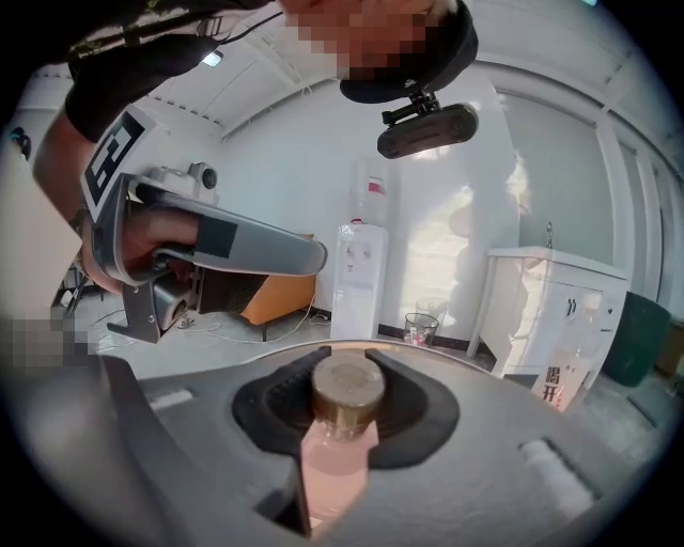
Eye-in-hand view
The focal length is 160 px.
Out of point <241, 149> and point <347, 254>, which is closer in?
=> point <347, 254>
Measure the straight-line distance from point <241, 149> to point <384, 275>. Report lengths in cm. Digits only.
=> 308.7
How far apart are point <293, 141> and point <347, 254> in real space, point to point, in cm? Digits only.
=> 168.6
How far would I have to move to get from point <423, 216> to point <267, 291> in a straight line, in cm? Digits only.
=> 131.9
